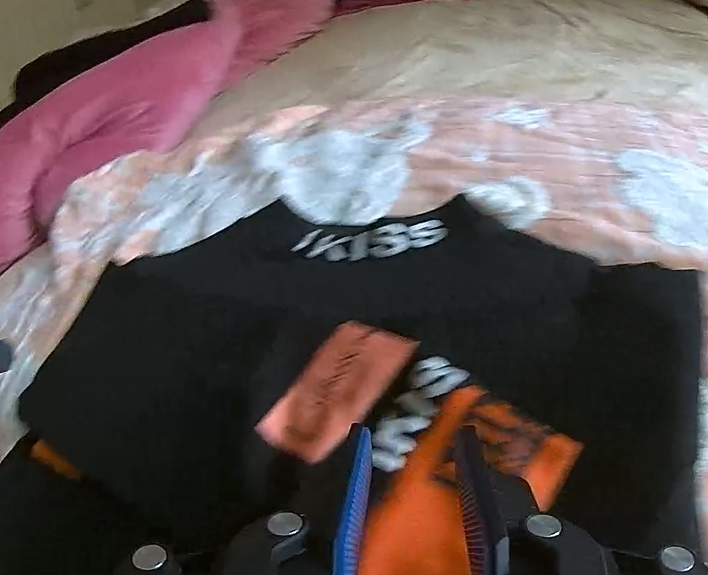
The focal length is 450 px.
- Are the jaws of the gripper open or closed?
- The jaws of the gripper are open, with a visible gap between them.
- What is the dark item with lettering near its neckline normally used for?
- Wearing as clothing.
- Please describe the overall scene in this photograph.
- A dark garment with pale lettering and orange areas is spread out on a peach fabric with pale patches. Pink, plush-looking material lies at the upper left, and a beige surface extends across the background. The two jaws of a gripper reach in from the bottom of the view.
- Can you tell if the black shirt seen at <344, 318> is closer to the camera than the point at <74, 176>?
- Yes.
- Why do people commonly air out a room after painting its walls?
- Fresh air helps to clear the paint fumes and allows the paint to dry.
- please estimate depth for the point at <121, 78>
- 58.6 cm.
